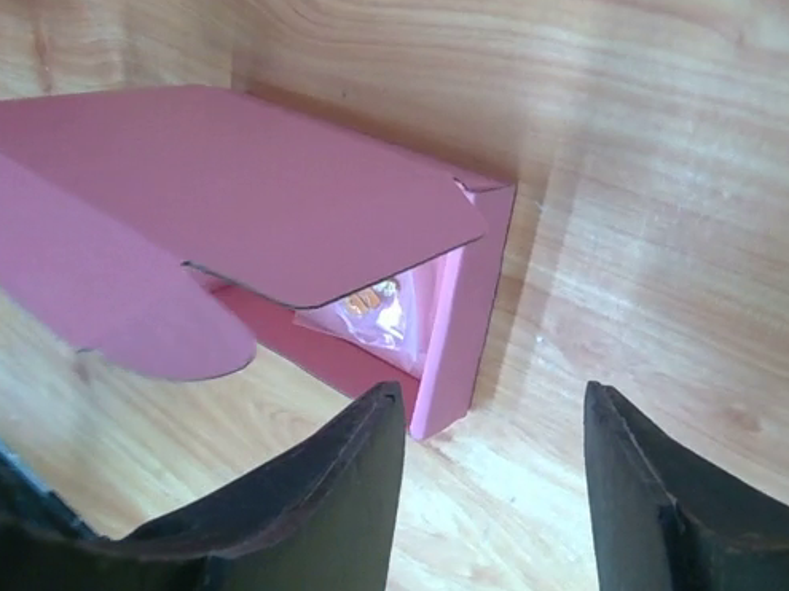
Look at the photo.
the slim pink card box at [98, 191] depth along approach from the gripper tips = 3.6 centimeters
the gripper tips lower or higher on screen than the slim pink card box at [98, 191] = lower
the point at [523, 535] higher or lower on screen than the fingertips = lower
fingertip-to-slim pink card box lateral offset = left: 8.1 centimeters
